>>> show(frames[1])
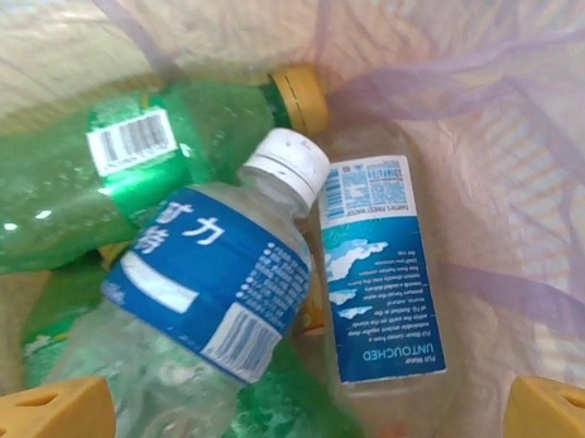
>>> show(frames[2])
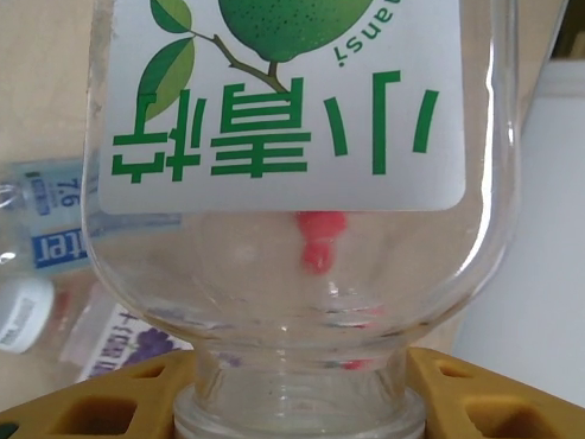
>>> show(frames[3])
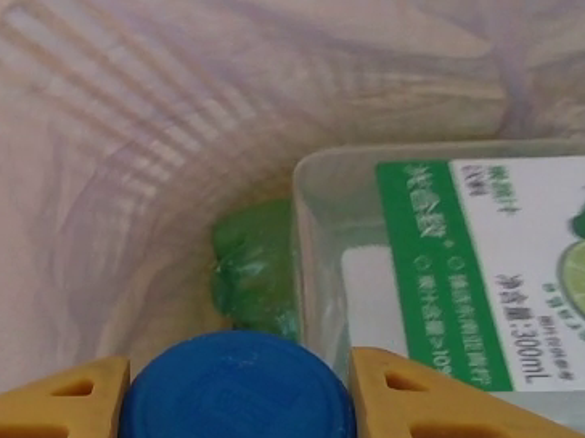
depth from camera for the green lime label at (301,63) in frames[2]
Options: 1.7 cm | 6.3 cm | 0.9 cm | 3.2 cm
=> 6.3 cm
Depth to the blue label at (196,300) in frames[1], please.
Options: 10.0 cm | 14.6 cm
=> 14.6 cm
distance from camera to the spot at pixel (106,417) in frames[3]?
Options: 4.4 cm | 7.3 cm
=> 7.3 cm
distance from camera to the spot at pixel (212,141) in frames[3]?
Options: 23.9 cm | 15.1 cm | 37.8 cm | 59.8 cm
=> 15.1 cm
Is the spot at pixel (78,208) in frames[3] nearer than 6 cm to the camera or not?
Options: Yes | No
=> No
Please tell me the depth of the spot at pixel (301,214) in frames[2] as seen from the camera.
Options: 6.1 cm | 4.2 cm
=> 6.1 cm
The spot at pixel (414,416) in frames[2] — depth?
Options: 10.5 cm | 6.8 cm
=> 6.8 cm
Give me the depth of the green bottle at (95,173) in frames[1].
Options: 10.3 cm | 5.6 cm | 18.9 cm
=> 18.9 cm
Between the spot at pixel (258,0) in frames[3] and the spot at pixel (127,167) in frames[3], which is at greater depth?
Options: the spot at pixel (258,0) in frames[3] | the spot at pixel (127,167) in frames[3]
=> the spot at pixel (127,167) in frames[3]
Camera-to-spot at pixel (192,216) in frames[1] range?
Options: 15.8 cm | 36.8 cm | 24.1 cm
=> 15.8 cm
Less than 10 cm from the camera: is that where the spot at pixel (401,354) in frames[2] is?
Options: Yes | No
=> Yes
